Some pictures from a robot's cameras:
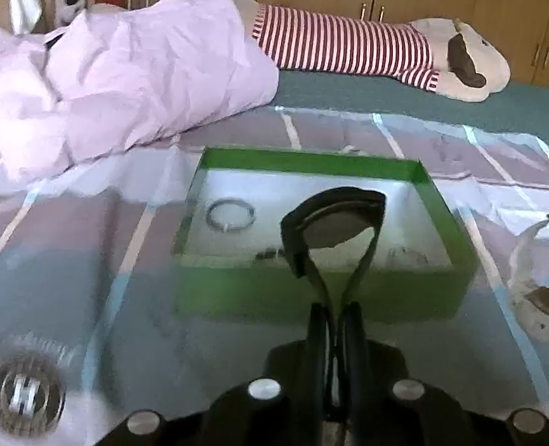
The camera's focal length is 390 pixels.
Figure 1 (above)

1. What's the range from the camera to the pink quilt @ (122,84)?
0.557 m
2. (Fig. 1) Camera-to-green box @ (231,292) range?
0.327 m
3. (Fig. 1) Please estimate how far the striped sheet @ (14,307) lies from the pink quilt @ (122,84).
0.377 m
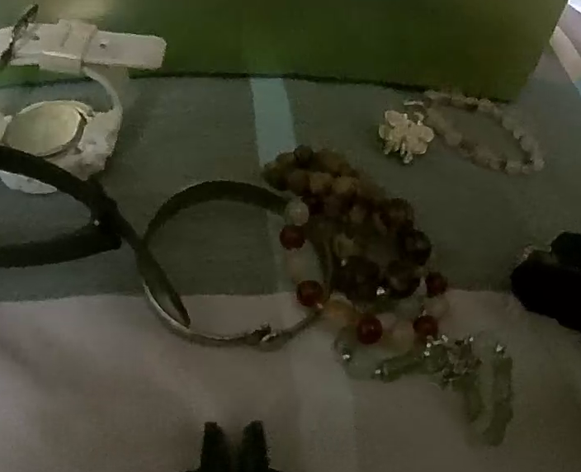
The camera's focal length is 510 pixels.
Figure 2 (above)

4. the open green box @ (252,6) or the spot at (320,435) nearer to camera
the spot at (320,435)
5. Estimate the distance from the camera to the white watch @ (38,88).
0.196 m
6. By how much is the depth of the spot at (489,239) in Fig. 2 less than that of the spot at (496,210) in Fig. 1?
0.327 m
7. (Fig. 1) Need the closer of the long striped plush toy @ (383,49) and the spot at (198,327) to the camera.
the spot at (198,327)
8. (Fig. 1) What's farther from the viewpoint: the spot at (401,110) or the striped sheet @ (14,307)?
the spot at (401,110)
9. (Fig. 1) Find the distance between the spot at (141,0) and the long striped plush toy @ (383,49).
0.772 m
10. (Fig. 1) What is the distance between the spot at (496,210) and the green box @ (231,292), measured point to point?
0.410 m
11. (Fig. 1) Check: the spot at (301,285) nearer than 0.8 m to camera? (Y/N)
Y
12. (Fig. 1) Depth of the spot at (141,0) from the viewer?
1.050 m
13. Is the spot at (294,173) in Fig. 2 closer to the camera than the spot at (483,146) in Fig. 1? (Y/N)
Y
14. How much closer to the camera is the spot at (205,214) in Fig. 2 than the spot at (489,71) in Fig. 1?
0.784 m
